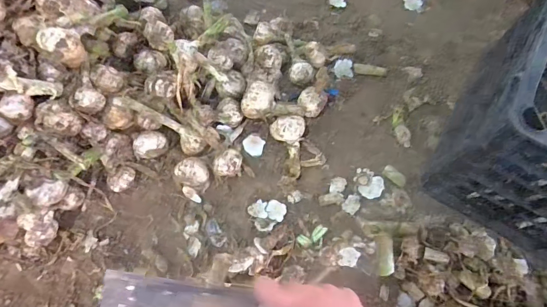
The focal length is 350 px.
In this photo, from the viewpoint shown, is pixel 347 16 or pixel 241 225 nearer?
pixel 241 225

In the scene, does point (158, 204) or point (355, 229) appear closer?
point (355, 229)

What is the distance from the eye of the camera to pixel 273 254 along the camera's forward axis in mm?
504

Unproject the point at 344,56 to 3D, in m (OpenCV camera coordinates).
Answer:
(0.126, -0.173, 0.621)

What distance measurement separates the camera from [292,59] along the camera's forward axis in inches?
23.86

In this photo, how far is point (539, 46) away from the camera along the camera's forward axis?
351mm

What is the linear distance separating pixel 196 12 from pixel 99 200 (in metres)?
0.36

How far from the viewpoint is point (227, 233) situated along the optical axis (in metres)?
0.53

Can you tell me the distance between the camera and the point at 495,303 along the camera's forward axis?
455mm

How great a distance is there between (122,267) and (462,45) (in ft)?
2.26

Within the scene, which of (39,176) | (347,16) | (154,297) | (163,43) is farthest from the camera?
(347,16)

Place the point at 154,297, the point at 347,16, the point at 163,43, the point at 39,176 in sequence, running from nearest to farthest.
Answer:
1. the point at 154,297
2. the point at 39,176
3. the point at 163,43
4. the point at 347,16

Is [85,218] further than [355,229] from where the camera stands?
Yes

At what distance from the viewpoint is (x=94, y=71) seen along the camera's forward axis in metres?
0.50

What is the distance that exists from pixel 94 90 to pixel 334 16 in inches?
17.35

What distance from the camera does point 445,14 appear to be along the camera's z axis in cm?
65.1

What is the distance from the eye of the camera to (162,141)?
21.88 inches

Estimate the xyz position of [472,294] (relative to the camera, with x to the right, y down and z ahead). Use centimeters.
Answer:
(25.8, 18.3, 45.3)

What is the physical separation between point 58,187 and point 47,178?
0.059ft

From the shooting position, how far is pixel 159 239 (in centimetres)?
55.3

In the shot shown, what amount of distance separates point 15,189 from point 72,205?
0.293 feet

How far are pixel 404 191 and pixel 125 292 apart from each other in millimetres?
405

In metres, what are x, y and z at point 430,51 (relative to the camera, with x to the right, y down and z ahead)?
(0.281, -0.182, 0.626)
